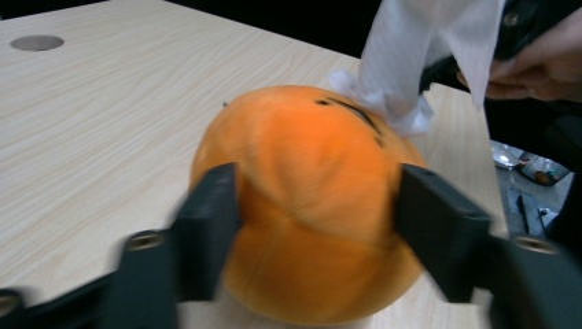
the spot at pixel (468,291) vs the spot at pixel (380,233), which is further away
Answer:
the spot at pixel (380,233)
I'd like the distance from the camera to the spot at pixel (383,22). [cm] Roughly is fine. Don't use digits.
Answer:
thirteen centimetres
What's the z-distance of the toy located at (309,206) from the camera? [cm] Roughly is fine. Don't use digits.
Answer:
nine centimetres
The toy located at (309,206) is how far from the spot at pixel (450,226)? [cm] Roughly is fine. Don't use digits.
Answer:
four centimetres
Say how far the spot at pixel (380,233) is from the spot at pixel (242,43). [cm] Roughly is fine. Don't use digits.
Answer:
forty centimetres
